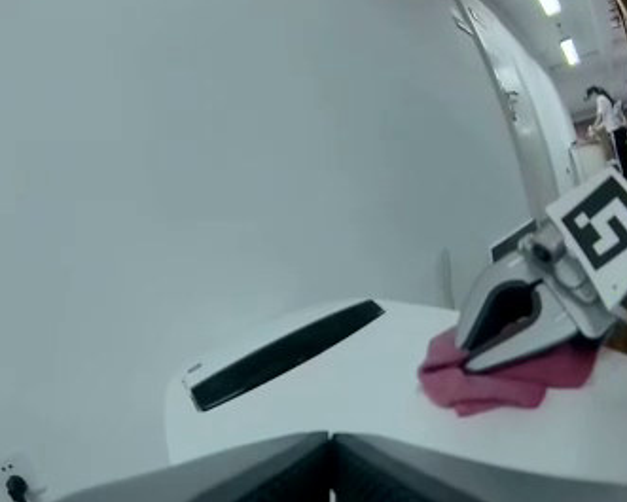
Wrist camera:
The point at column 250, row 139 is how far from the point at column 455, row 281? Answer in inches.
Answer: Somewhere around 33.6 inches.
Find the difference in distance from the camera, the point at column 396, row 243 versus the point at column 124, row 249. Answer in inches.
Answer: Approximately 15.1 inches.
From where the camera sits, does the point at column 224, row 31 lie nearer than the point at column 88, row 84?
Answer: no
